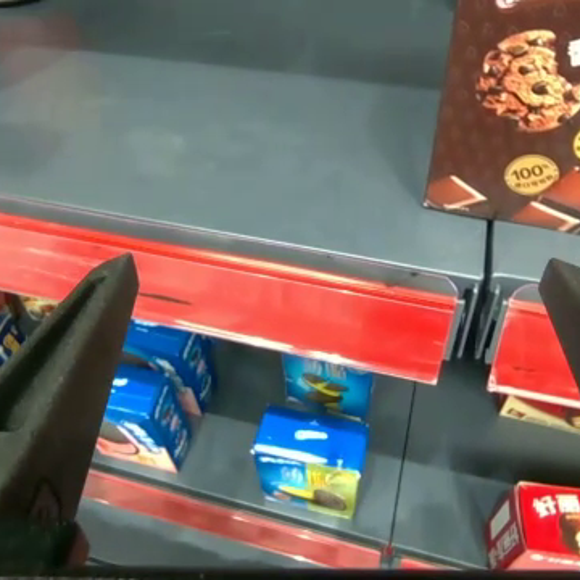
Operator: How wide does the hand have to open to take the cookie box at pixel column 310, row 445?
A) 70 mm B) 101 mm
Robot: B
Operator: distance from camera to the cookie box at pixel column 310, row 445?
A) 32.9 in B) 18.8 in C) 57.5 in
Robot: B
